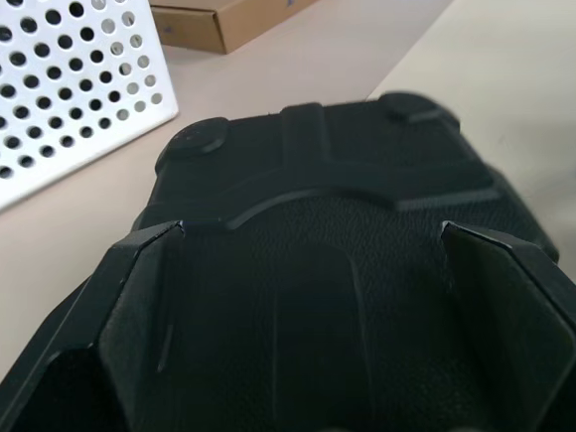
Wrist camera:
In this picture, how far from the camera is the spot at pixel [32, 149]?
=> 24.4 cm.
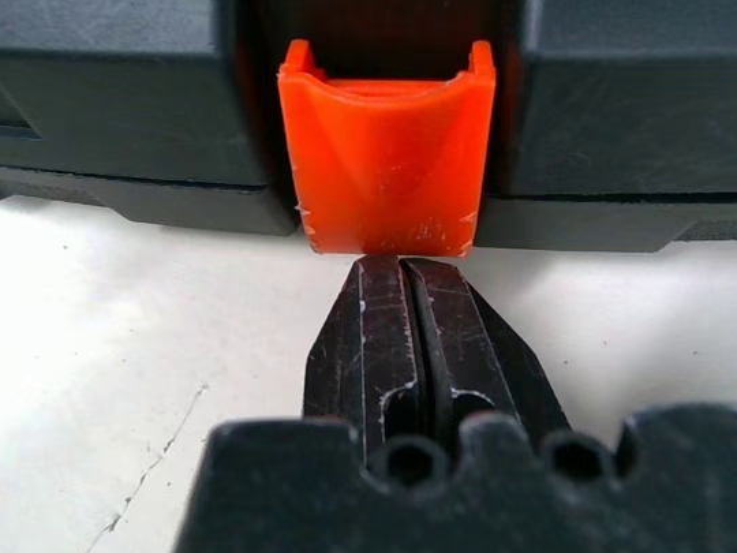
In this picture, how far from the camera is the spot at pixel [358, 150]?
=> 7.1 cm.
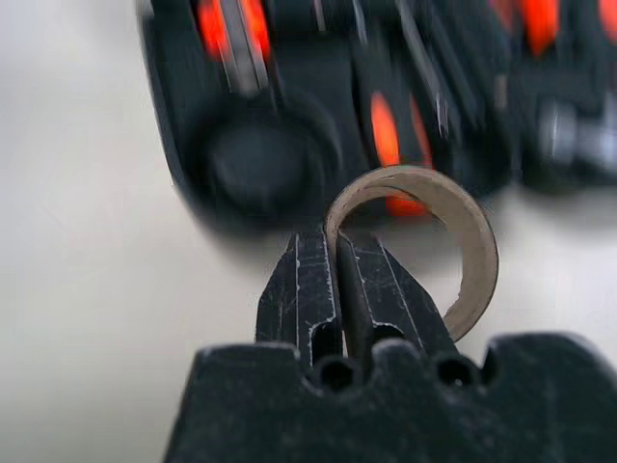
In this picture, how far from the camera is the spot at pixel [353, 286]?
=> 7.4 cm.
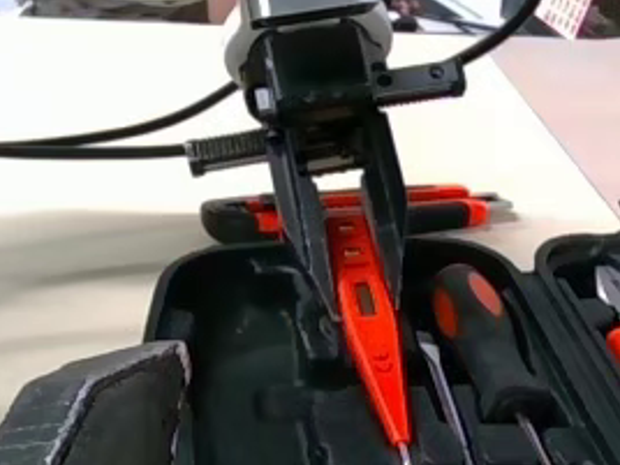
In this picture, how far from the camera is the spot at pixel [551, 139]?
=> 57.4 cm.
